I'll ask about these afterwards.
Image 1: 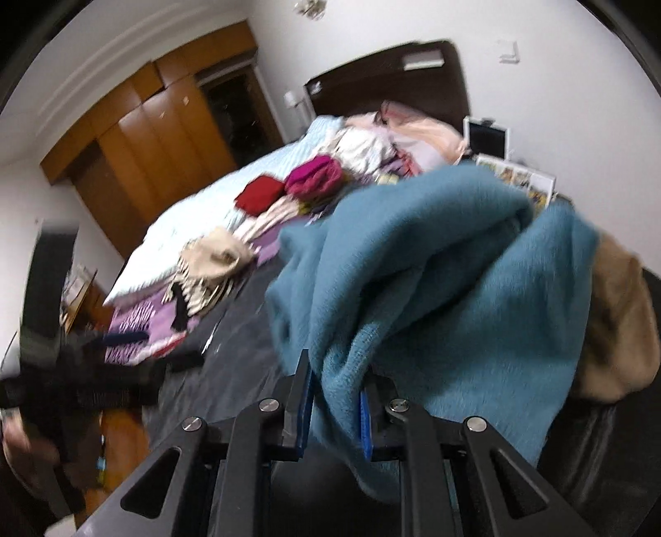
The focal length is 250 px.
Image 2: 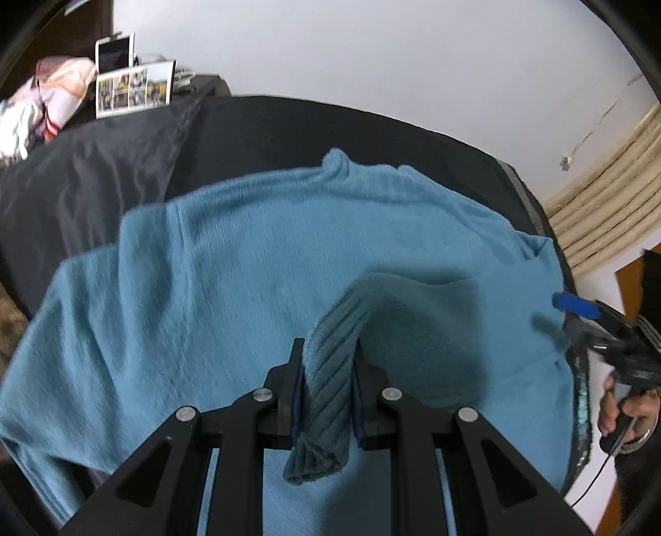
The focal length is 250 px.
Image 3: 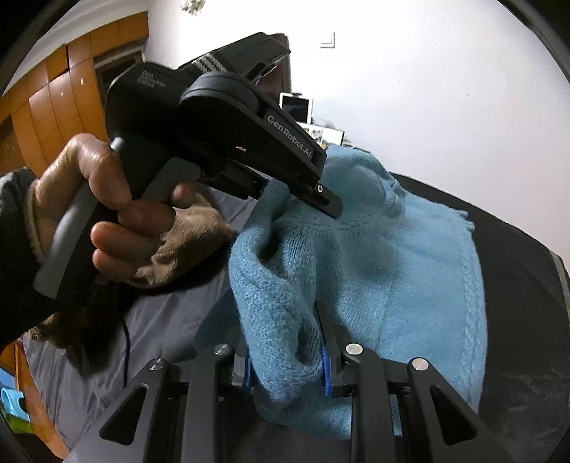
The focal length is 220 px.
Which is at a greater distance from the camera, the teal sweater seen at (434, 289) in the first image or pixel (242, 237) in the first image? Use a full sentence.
Comparing how far the teal sweater seen at (434, 289) in the first image and pixel (242, 237) in the first image are from the camera, the farther is pixel (242, 237) in the first image.
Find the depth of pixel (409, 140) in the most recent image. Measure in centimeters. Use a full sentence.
The camera sees pixel (409, 140) in the most recent image at a depth of 72.7 cm.
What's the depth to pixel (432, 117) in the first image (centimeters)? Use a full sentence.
Pixel (432, 117) in the first image has a depth from the camera of 92.4 cm.
